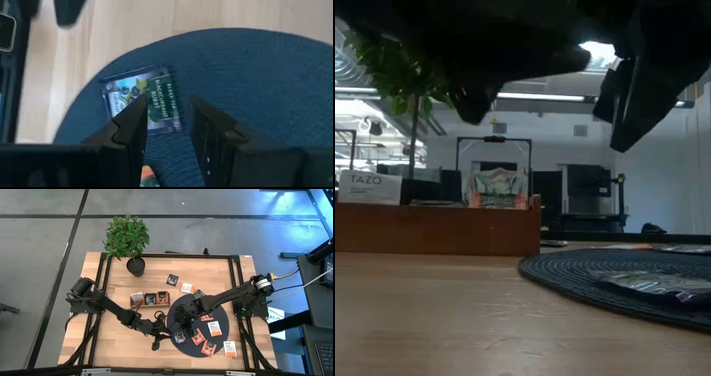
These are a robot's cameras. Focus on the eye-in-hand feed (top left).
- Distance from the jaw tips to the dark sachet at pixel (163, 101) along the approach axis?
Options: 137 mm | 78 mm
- 78 mm
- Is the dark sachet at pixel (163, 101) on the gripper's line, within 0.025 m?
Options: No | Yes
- No
